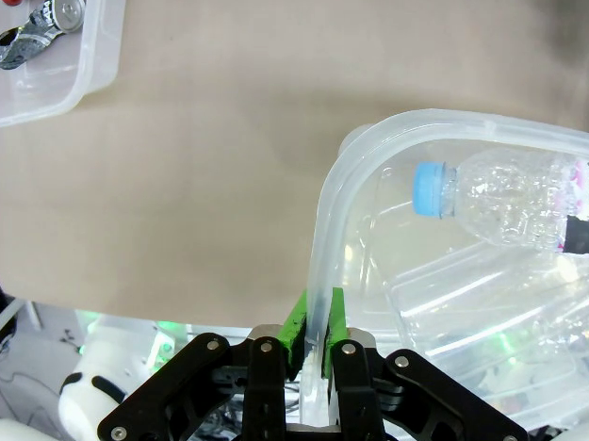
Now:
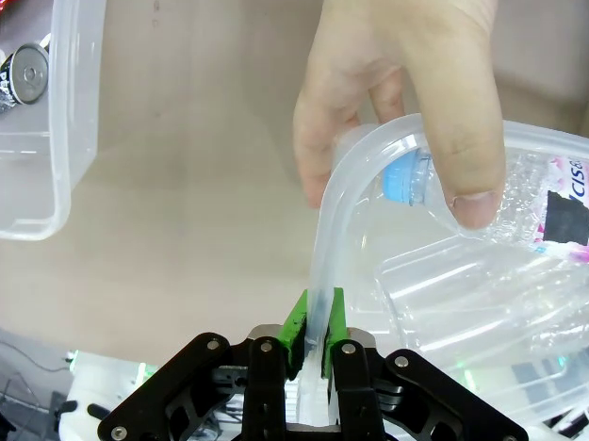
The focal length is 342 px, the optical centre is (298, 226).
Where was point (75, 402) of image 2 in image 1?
[80, 374]
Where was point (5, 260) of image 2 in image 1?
[20, 206]
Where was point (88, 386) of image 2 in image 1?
[94, 361]
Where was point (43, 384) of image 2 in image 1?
hidden
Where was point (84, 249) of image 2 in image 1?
[97, 178]
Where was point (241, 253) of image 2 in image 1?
[246, 165]
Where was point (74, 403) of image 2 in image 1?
[79, 375]
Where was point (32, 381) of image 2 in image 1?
[55, 415]
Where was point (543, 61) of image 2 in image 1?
out of view
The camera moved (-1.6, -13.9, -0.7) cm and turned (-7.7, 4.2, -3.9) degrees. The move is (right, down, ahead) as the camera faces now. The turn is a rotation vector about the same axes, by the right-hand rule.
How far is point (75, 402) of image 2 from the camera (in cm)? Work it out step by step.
Match in image 1: (80, 374)
Lens distortion: too large to triangulate
Depth by eye ≈ 41.5 cm
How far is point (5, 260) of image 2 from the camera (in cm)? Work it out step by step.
Match in image 1: (20, 206)
Lens distortion: too large to triangulate
Depth by eye ≈ 31.5 cm
